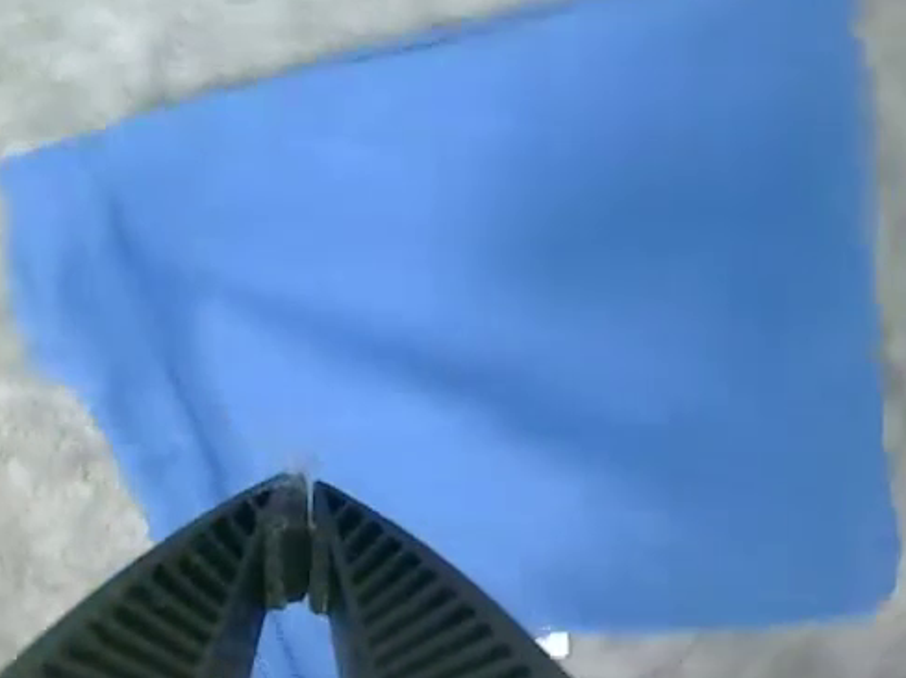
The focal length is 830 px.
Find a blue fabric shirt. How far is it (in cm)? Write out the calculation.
Position in the image: (491, 325)
Edge pixels: (39, 365), (873, 267)
Apparent size = sqrt((873 - 39)^2 + (365 - 267)^2) = 840 px
True size: about 19.5 cm
Distance from the camera = focal length * true size / apparent size = 830 * 19.5 / 840 = 19.3 cm
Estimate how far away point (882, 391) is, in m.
0.202
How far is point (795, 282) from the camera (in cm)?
19.2
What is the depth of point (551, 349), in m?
0.199
